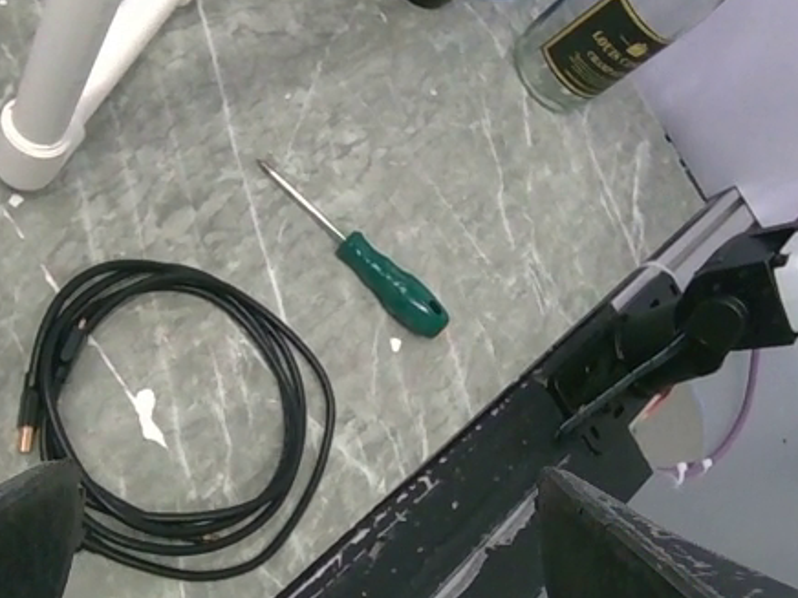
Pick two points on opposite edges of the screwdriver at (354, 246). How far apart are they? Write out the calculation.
Real size ≈ 15.7 cm
Opposite edges: (266, 159), (439, 331)
Size in the image = sqrt((439 - 266)^2 + (331 - 159)^2) = 244 px
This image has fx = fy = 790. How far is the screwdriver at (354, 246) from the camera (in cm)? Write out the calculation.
Depth = focal length * real size / size in the image = 790 * 15.7 / 244 = 50.8 cm
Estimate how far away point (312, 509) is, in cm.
46.0
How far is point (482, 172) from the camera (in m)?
0.610
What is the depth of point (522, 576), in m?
0.523
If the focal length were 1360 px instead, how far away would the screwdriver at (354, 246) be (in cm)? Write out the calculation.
Depth = focal length * real size / size in the image = 1360 * 15.7 / 244 = 87.5 cm
